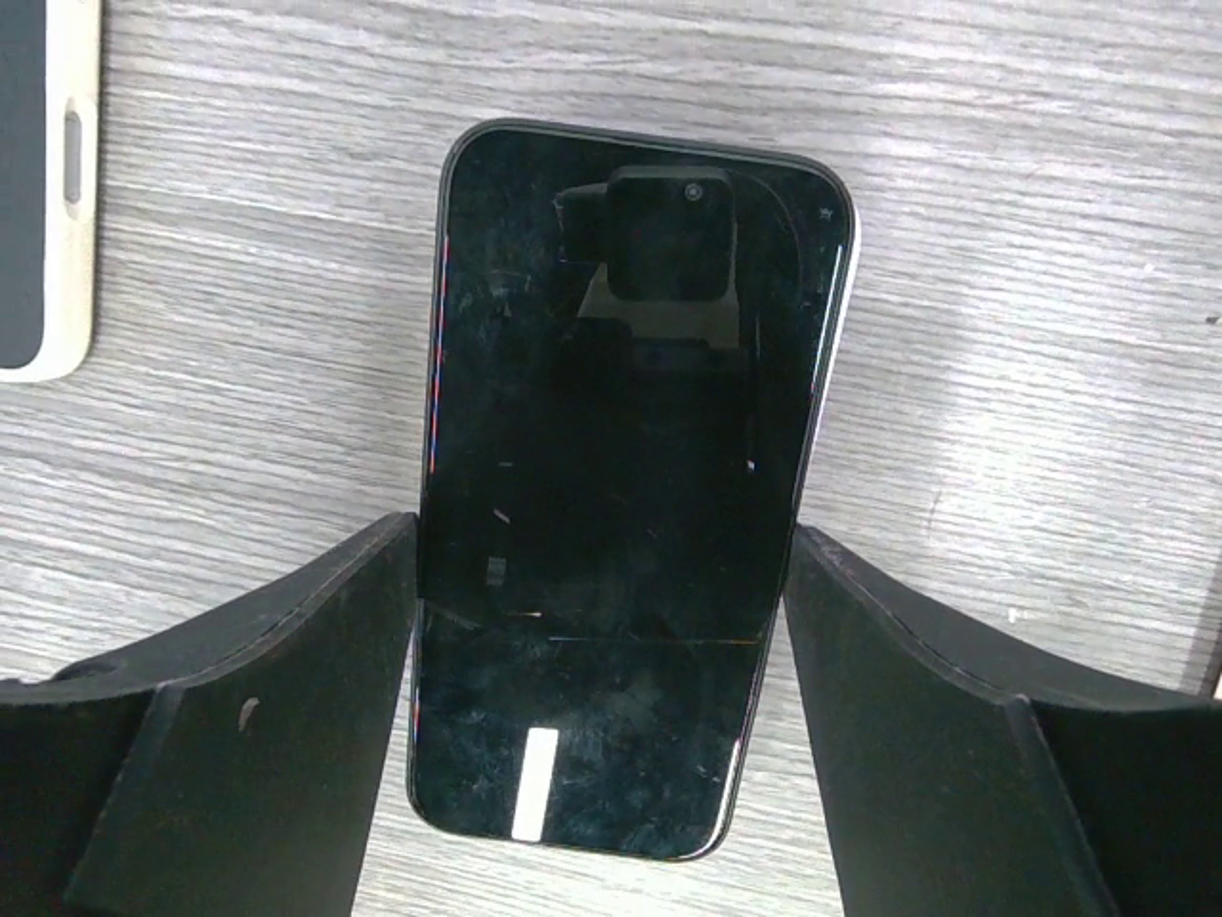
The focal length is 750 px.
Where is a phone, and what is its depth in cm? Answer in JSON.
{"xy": [621, 383], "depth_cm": 13.6}
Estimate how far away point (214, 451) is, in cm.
18.4
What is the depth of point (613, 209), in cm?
12.9
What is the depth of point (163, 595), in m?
0.196
